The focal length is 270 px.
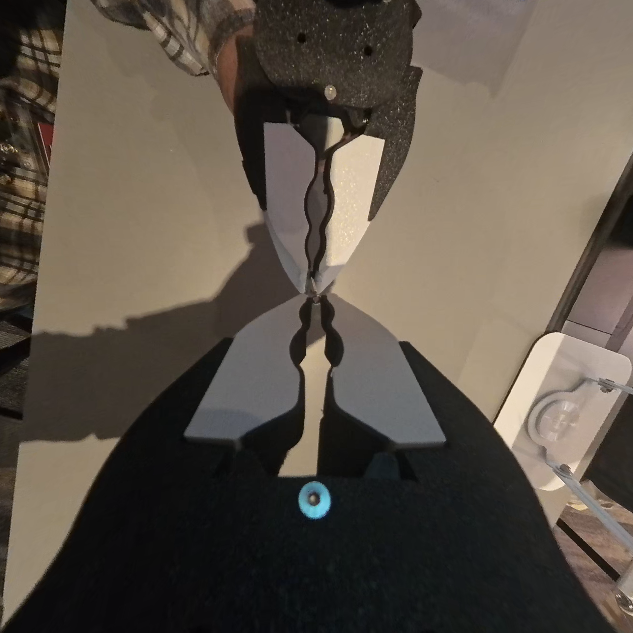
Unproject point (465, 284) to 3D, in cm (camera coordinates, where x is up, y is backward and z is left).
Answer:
(3.8, -32.1, -18.0)

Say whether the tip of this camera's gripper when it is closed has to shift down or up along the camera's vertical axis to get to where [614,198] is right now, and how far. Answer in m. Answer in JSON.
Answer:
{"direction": "up", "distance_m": 0.132}

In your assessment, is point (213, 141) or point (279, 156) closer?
point (279, 156)

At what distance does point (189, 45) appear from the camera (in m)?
0.202

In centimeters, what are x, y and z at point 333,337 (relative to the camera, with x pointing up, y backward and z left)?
(-0.8, -9.8, -0.6)

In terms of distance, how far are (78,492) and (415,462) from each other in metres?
0.446

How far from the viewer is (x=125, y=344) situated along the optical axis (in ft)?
0.954

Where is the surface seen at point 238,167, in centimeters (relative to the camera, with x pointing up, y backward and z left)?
(14.9, -26.6, 7.8)

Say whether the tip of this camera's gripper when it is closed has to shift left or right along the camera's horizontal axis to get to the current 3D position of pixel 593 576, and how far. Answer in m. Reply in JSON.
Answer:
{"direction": "right", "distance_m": 1.707}

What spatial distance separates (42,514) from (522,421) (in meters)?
0.631

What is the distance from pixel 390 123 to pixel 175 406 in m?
0.158

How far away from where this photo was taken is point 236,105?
127mm

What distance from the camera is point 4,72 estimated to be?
10.17 inches

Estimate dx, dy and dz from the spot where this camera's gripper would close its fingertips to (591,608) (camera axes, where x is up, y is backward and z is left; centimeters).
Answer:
(-5.5, 10.2, -4.3)

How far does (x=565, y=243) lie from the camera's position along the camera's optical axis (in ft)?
1.062

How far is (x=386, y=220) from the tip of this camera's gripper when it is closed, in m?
0.195

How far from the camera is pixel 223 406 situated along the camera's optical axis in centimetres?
7.1

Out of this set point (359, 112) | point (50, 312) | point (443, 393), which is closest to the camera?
point (443, 393)

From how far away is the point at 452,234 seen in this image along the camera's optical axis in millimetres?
306

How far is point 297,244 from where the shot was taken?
15.5 centimetres

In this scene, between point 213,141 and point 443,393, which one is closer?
point 443,393

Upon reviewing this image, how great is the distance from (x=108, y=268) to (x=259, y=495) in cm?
31.2

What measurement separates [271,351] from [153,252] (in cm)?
25.2

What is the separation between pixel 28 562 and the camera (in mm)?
336

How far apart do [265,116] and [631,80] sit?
0.432 meters

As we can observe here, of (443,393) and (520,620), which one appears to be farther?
(443,393)

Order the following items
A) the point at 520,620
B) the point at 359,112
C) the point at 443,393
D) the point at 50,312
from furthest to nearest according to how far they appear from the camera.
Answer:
the point at 50,312
the point at 359,112
the point at 443,393
the point at 520,620
